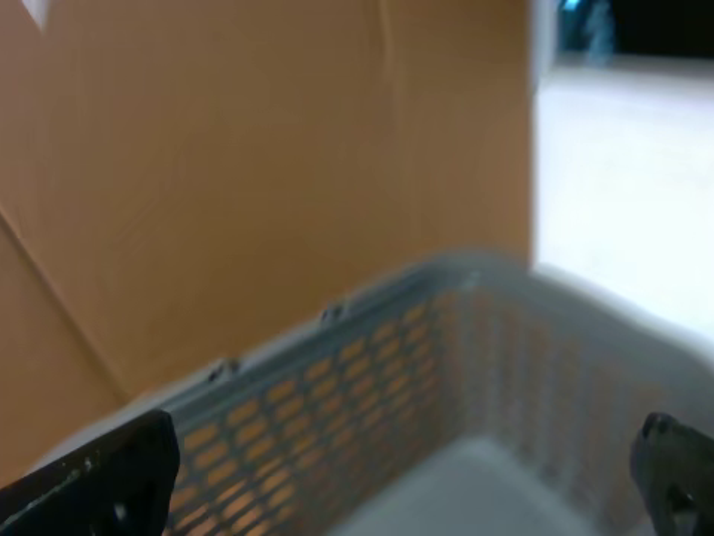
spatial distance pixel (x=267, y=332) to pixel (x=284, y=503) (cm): 17.9
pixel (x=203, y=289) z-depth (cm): 49.4
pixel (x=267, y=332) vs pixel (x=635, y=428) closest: pixel (x=635, y=428)
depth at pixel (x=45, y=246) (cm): 41.5
